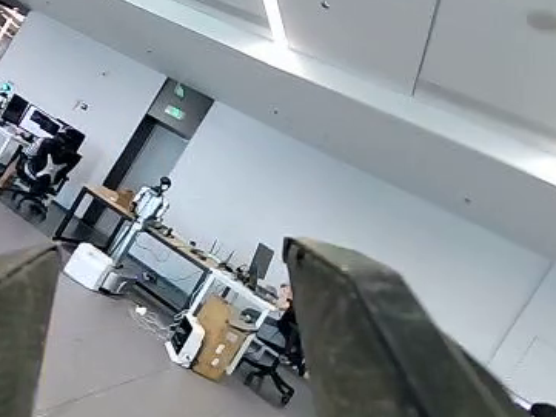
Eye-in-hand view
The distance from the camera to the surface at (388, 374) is 6.3 centimetres.
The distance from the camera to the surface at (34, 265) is 8.0 centimetres.
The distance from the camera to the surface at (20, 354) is 7.5 centimetres.
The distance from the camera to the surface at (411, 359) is 6.3 centimetres.
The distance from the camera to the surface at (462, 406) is 6.0 centimetres.
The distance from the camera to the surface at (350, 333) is 7.2 centimetres.
